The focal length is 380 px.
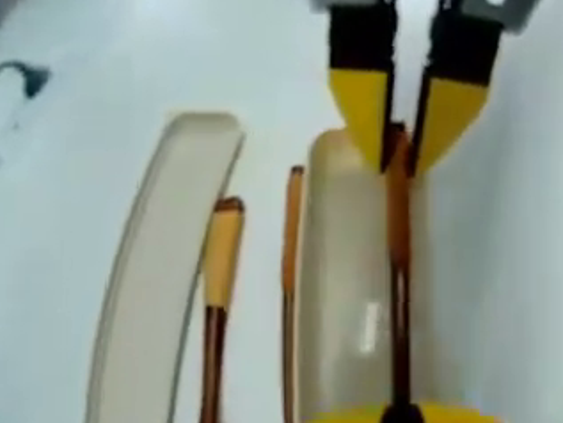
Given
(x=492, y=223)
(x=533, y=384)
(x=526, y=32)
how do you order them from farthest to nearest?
(x=526, y=32) → (x=492, y=223) → (x=533, y=384)

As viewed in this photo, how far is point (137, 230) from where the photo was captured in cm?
20.2

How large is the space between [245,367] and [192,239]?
0.228 feet

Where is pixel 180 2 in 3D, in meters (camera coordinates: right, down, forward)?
(-0.114, -0.197, 0.314)

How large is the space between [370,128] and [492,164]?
0.264 feet

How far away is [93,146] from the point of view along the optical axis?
0.248 m

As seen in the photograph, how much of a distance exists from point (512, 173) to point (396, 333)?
4.07 inches

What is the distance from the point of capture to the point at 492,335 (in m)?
0.131

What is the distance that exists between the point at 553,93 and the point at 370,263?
157mm

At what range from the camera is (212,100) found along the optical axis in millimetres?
231

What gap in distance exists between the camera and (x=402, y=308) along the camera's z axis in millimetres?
130

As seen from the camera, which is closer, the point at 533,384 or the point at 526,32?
the point at 533,384

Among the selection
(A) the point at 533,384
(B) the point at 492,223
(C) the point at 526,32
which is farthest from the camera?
(C) the point at 526,32

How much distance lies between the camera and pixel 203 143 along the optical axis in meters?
0.216

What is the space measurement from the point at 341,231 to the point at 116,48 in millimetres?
288

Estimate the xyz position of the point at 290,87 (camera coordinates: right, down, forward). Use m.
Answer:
(0.002, -0.074, 0.218)

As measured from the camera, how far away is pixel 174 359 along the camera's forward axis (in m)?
0.165

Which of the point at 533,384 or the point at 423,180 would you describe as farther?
the point at 423,180

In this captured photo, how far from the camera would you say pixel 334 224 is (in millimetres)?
170

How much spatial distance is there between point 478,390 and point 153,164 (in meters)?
0.210

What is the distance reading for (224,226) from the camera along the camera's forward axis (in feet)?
0.593

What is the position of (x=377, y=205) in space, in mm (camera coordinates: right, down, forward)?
(44, -3, 168)
